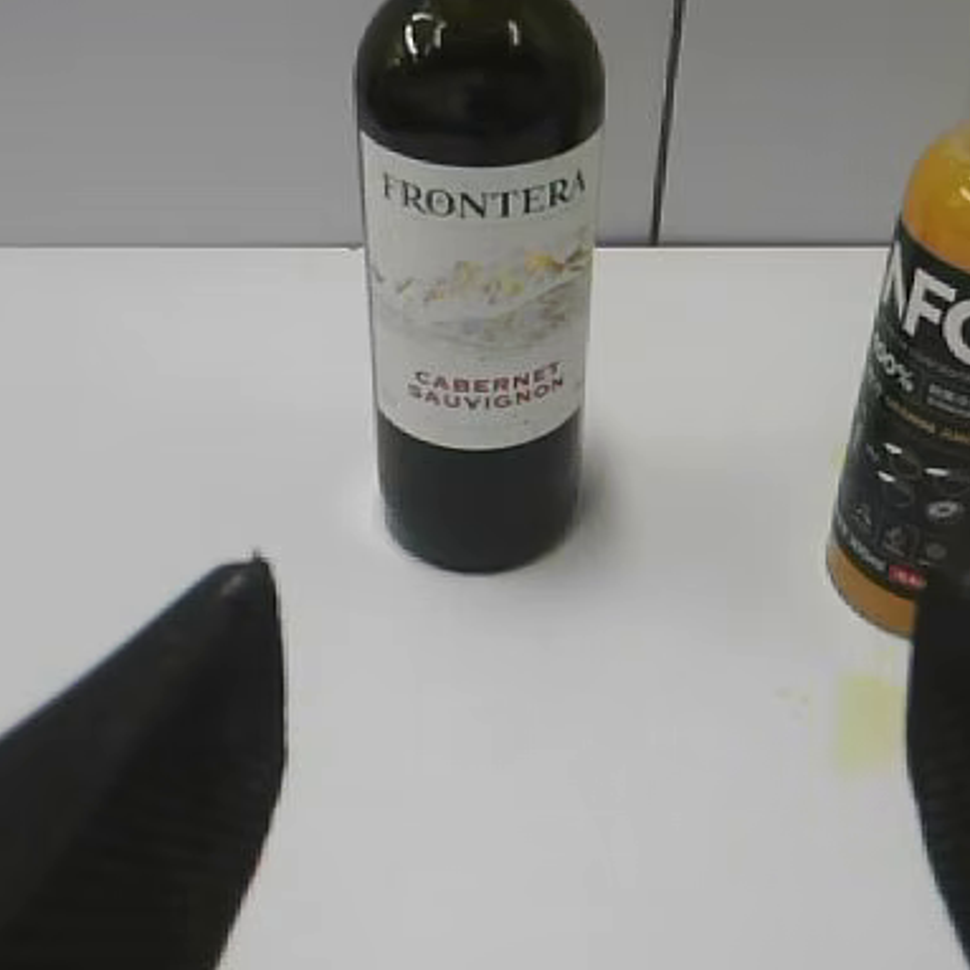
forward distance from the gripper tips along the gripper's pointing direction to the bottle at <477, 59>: 7.6 inches
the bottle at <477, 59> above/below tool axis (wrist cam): 1.1 inches up
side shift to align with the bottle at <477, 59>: 1.0 inches left
